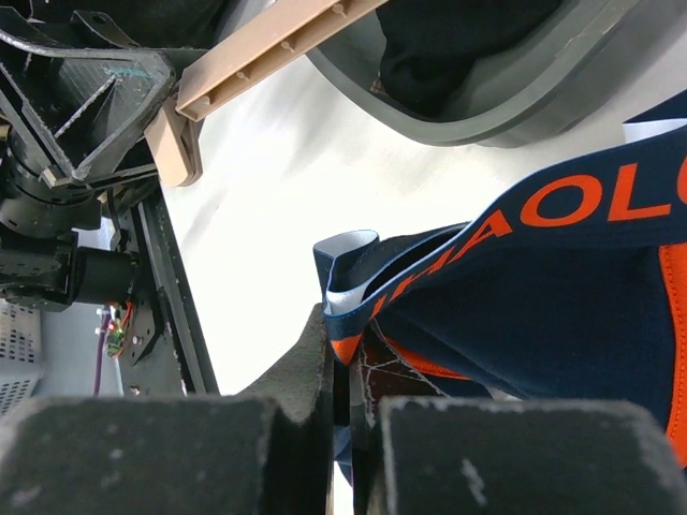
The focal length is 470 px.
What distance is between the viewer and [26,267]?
368mm

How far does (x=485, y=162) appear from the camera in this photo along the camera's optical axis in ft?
0.813

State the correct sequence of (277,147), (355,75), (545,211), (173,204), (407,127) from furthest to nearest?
(173,204), (277,147), (355,75), (407,127), (545,211)

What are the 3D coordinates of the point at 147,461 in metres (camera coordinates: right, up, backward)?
(-0.013, -0.014, -0.032)

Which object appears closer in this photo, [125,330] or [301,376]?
[301,376]

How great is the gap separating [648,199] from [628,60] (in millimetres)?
116

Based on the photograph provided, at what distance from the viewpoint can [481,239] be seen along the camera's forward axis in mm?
117

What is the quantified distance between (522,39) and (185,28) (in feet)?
1.146

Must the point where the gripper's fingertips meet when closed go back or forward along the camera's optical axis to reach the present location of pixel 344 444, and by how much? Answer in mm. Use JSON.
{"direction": "back", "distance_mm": 48}

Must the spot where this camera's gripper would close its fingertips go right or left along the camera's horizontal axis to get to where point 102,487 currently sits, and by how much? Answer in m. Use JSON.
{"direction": "left", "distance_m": 0.016}

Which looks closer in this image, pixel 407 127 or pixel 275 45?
pixel 275 45

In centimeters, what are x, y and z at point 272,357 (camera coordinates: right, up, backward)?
(-5.3, -7.5, -34.9)

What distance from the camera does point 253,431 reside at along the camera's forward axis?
0.109 ft

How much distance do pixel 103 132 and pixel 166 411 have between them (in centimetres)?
24.5

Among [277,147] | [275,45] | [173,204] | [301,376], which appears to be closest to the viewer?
[301,376]

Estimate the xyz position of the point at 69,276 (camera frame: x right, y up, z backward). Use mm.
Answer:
(-281, -19, -476)

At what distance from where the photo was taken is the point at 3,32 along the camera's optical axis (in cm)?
23.0

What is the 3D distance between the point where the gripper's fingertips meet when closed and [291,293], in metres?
0.200

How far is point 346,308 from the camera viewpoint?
10.5cm

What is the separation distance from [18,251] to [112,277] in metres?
0.163

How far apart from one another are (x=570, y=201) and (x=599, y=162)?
1.1 centimetres

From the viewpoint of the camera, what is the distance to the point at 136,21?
0.429 m

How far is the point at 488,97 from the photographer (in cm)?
24.8

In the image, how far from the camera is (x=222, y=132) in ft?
1.517

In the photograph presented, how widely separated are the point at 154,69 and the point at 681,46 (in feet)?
0.755

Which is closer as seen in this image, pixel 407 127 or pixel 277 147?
pixel 407 127

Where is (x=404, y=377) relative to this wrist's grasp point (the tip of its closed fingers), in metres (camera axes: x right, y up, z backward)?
(0.011, -0.005, 0.063)
